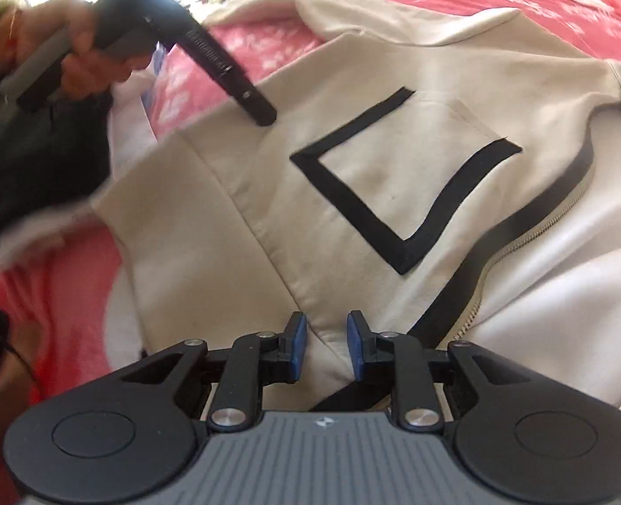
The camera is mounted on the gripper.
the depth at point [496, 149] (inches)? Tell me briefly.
Measured from the camera, point [496, 149] is 7 inches away.

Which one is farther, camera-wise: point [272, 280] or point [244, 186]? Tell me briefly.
Of point [272, 280] and point [244, 186], the more distant from the viewpoint is point [244, 186].

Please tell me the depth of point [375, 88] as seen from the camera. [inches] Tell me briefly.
Seen from the camera, point [375, 88] lies at a depth of 9 inches.

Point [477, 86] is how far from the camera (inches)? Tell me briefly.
The range from the camera to point [477, 86] is 9 inches.

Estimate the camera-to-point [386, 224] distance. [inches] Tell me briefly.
The distance between the lens and point [386, 224] is 6 inches.

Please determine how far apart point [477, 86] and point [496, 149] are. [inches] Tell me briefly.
The real-world distance between point [477, 86] and point [496, 149] is approximately 3 inches.

